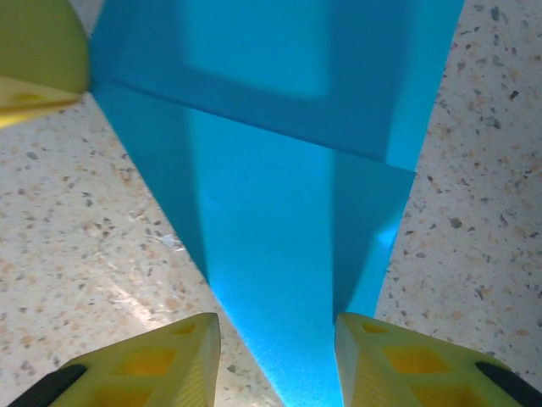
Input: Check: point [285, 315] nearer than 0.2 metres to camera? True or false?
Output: True.
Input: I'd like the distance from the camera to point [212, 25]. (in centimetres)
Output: 11.7 centimetres.
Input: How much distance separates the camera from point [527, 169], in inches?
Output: 4.4 inches.
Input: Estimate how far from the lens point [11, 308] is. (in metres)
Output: 0.121 metres.
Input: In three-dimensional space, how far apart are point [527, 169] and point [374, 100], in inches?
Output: 2.2 inches.
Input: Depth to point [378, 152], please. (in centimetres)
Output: 11.3 centimetres.
